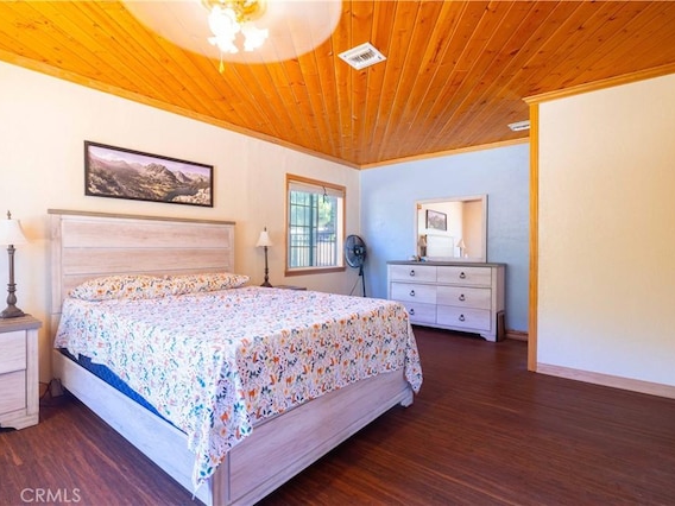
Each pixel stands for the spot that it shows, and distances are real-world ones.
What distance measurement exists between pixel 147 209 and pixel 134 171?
0.35 m

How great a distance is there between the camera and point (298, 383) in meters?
1.67

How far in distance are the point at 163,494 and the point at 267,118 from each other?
3.28 meters

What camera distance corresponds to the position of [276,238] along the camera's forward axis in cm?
446

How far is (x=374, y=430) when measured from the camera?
7.33 feet

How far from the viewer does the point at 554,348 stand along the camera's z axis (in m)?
3.21

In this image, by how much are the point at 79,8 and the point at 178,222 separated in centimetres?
177

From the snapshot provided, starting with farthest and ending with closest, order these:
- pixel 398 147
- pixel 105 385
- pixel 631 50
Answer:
pixel 398 147 > pixel 631 50 > pixel 105 385

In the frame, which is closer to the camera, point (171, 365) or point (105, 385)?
point (171, 365)

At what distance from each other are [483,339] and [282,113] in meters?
3.58

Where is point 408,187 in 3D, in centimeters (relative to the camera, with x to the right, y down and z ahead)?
(109, -102, 545)

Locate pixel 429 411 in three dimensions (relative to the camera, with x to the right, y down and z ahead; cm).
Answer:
(65, 112, 249)

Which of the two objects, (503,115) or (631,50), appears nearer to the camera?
(631,50)

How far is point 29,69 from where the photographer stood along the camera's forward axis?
8.27 ft

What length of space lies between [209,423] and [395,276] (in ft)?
13.2

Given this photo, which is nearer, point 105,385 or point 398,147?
point 105,385

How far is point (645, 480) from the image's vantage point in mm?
1762

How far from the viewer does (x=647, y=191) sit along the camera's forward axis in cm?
280

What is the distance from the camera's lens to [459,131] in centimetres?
417

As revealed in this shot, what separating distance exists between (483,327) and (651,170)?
2.33 meters

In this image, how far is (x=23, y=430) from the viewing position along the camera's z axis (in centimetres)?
215

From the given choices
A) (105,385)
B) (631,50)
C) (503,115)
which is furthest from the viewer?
(503,115)

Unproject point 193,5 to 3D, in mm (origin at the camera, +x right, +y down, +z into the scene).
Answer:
(-787, -1349, 1891)
